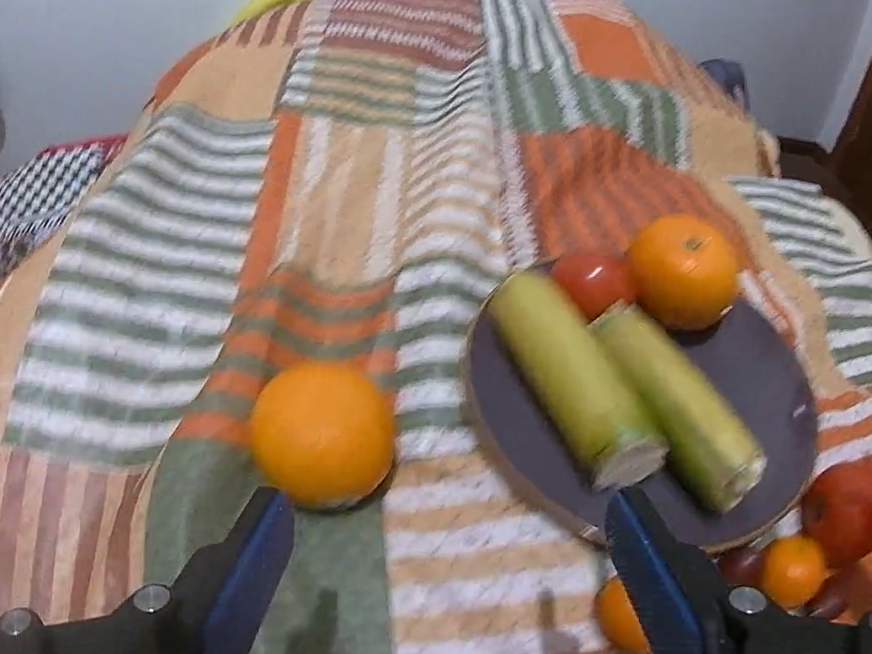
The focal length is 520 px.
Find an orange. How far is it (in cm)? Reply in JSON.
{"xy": [321, 426], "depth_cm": 19.5}
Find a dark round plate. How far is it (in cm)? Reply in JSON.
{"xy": [747, 361], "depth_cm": 26.5}
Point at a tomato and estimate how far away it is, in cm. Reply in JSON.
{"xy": [598, 278], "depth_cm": 25.6}
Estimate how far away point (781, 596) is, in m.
0.169
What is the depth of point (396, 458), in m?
0.230
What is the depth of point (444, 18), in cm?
49.4
